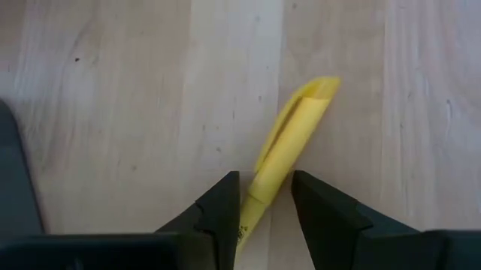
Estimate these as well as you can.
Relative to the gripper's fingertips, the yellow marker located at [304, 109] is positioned two centimetres right, three centimetres up and zero centimetres forward.
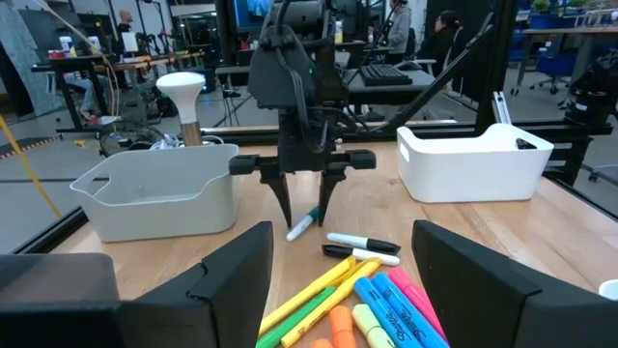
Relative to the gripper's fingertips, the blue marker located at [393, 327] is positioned six centimetres right, fourteen centimetres down and ten centimetres forward.
